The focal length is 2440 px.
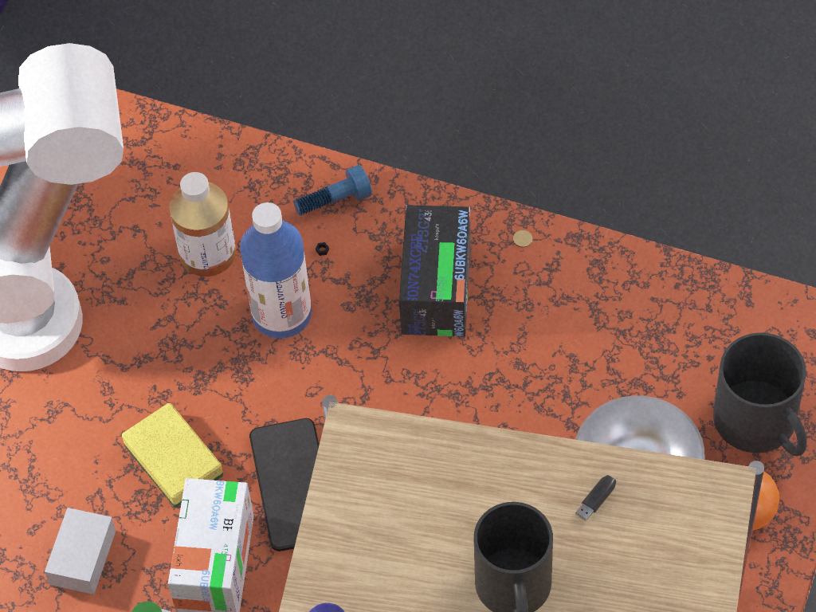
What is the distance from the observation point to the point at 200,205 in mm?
2595

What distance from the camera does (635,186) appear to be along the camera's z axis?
3492 millimetres

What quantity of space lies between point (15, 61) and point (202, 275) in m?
1.083

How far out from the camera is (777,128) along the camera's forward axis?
3536 mm

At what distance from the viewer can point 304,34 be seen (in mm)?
3656

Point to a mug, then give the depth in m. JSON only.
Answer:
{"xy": [760, 394], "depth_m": 2.579}

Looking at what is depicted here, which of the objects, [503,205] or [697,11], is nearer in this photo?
[503,205]

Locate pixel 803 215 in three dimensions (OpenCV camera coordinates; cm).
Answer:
(56.1, -12.8, 345.6)

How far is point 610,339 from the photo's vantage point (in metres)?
2.625

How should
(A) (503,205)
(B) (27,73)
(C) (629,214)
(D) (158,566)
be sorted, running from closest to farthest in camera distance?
1. (B) (27,73)
2. (D) (158,566)
3. (A) (503,205)
4. (C) (629,214)

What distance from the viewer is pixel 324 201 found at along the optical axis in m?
2.705

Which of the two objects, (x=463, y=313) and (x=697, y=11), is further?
(x=697, y=11)

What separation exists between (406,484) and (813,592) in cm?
107.5

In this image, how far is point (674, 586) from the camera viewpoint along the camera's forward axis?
2.175 metres

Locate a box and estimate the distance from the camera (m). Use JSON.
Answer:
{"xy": [211, 547], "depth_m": 2.428}

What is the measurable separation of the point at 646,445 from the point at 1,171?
2.633 feet

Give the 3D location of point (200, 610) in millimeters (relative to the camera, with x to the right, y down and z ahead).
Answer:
(-209, 308, 2458)

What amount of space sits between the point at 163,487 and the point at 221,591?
163 millimetres

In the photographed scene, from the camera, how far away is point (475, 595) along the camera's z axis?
85.73 inches
